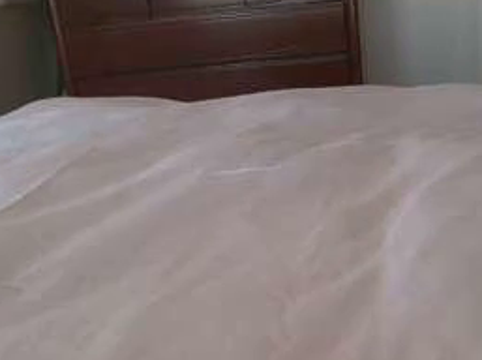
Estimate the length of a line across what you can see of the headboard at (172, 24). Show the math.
Actual size: about 112.6 cm
Edge pixels: (57, 36), (357, 5)
Size in pixels = sqrt((357 - 57)^2 + (36 - 5)^2) = 302 px
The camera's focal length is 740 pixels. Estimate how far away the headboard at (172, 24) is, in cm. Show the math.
Depth = focal length * actual size / size in pixels = 740 * 112.6 / 302 = 275.9 cm
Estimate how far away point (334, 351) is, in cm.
43.9
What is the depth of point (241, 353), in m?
0.45
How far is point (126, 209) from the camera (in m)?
0.71
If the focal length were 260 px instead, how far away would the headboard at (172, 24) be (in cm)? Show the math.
Depth = focal length * actual size / size in pixels = 260 * 112.6 / 302 = 96.9 cm
